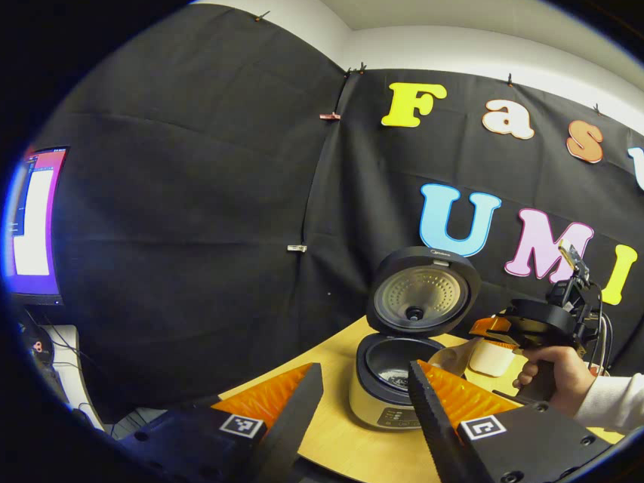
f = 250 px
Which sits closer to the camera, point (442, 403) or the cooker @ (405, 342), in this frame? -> point (442, 403)
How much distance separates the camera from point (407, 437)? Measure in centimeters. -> 31.3 cm
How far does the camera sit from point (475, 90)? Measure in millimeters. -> 768 mm
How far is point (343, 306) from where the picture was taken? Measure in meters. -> 1.160 m
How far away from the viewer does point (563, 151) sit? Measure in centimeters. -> 56.0 cm
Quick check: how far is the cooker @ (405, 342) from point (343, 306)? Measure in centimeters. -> 68.2 cm
